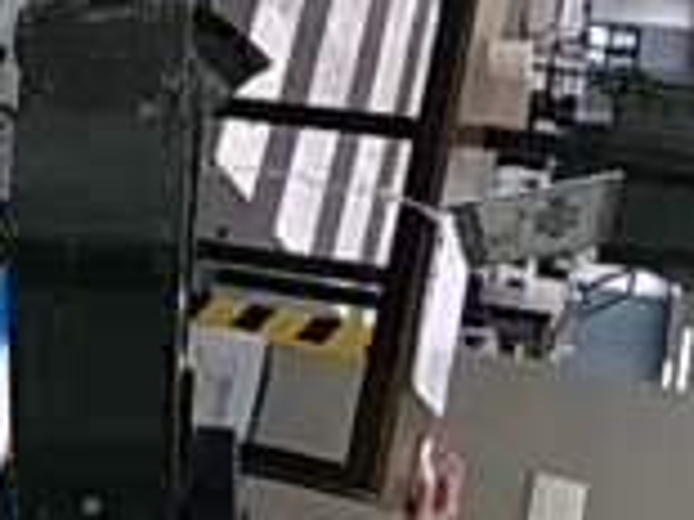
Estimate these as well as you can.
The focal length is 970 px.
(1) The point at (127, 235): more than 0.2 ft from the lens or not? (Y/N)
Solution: Y
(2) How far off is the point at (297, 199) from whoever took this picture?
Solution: around 13.2 ft
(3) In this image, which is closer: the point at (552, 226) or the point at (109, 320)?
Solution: the point at (109, 320)
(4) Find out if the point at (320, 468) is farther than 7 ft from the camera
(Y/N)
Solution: N
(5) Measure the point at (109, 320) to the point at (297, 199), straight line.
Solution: around 12.8 ft
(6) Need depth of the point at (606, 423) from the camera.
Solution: around 8.1 ft
